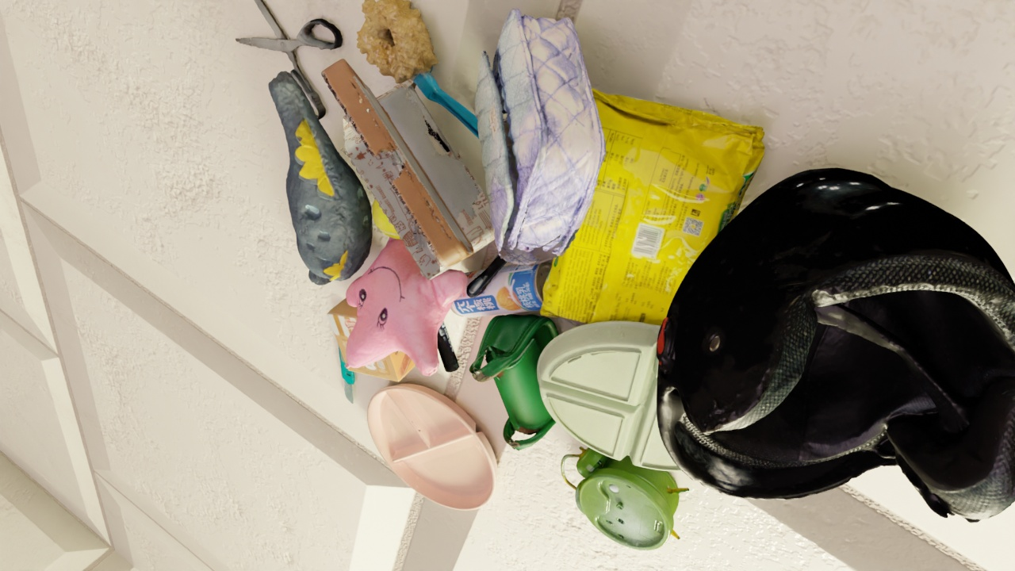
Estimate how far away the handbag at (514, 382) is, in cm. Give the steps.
Endpoints: (518, 315), (513, 448)
Real size ≈ 15.0 cm
Size in the image = √((518 - 513)² + (448 - 315)²) = 133 px
Focal length ≈ 730 px
Distance = focal length × real size / size in the image = 730 × 15.0 / 133 = 82.3 cm
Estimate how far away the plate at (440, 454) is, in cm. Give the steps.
Endpoints: (379, 391), (488, 500)
Real size ≈ 22.8 cm
Size in the image = √((488 - 379)² + (500 - 391)²) = 154 px
Distance = focal length × real size / size in the image = 730 × 22.8 / 154 = 108.1 cm
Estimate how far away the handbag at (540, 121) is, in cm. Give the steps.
Endpoints: (516, 9), (547, 260)
Real size ≈ 21.2 cm
Size in the image = √((547 - 516)² + (260 - 9)²) = 253 px
Distance = focal length × real size / size in the image = 730 × 21.2 / 253 = 61.2 cm
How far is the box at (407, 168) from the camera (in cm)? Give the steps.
Endpoints: (341, 59), (469, 258)
Real size ≈ 21.7 cm
Size in the image = √((469 - 341)² + (258 - 59)²) = 237 px
Distance = focal length × real size / size in the image = 730 × 21.7 / 237 = 66.8 cm
